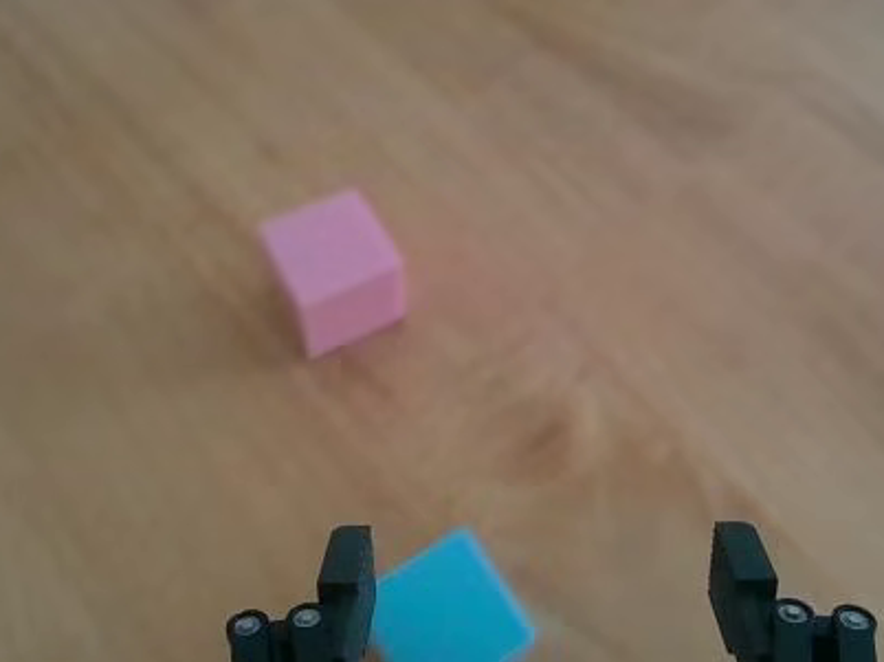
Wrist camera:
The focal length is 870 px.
1. To pick up the pink block seen at (x=335, y=269), how wide is it across? Reply in plain English.
Maybe 3.2 cm.
2. nearer the camera? the pink block seen at (x=335, y=269) or the blue block seen at (x=449, y=619)
Reply in plain English.
Pretty sure it's the blue block.
